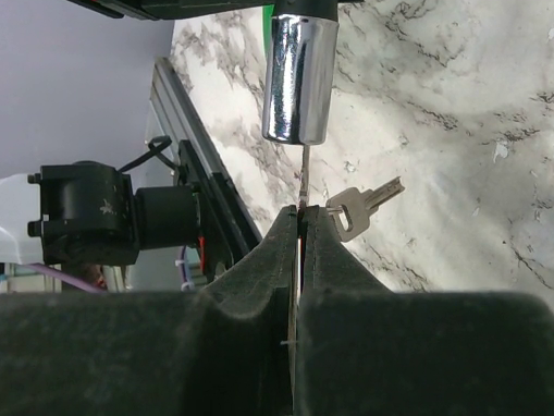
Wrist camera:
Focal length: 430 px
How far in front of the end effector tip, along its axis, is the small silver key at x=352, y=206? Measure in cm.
Looks like 0.6 centimetres.
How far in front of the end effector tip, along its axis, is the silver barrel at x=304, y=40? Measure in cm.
Looks like 2.8 centimetres.
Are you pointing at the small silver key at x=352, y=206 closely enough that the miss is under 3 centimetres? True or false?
true
